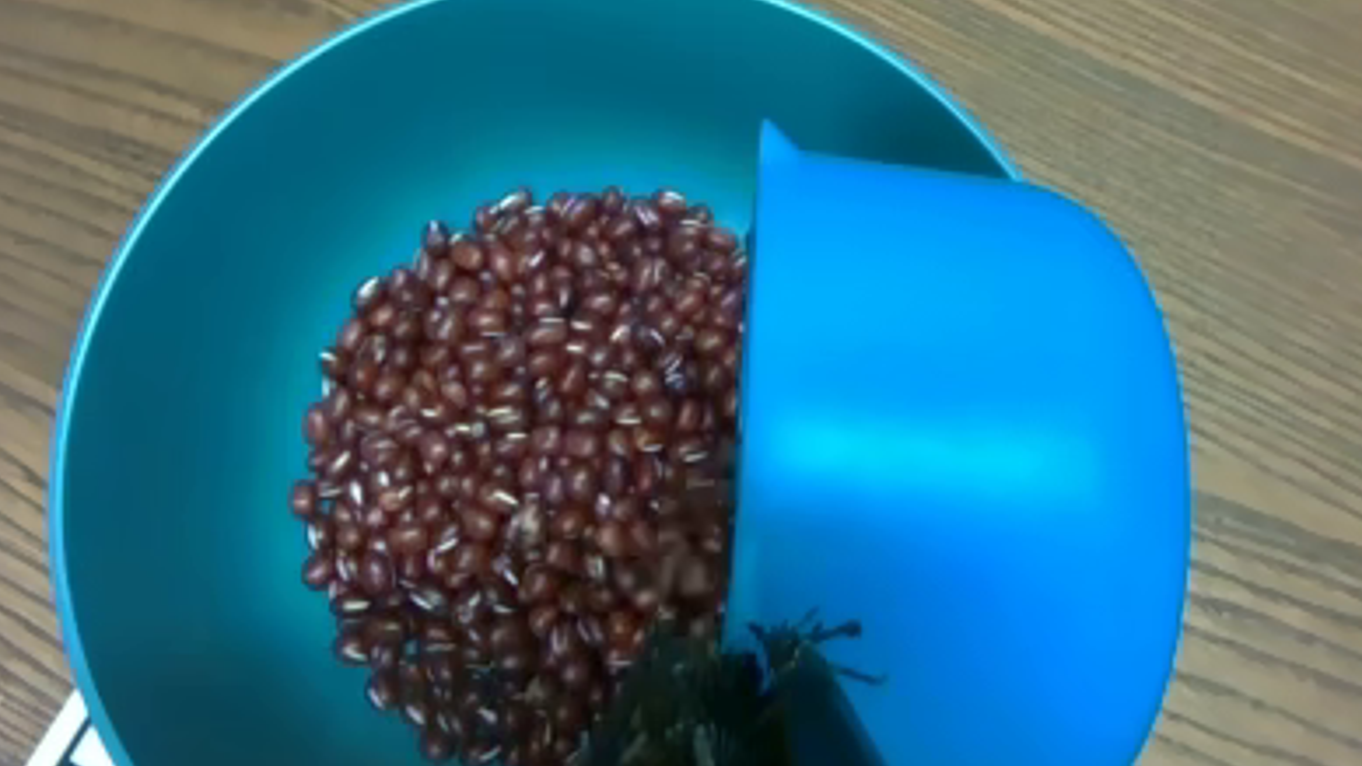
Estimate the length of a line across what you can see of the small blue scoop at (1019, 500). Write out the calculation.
True span ≈ 4.4 cm
Edge pixels: (743, 484), (1187, 511)
Span in pixels = sqrt((1187 - 743)^2 + (511 - 484)^2) = 445 px
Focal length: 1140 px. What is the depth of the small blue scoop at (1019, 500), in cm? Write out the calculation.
Distance from the camera = focal length * true span / span in pixels = 1140 * 4.4 / 445 = 11.3 cm
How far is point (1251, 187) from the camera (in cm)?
32.0
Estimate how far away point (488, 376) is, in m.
0.225
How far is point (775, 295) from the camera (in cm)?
11.1
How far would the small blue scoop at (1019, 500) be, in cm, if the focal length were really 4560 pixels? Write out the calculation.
Distance from the camera = focal length * true span / span in pixels = 4560 * 4.4 / 445 = 45.1 cm
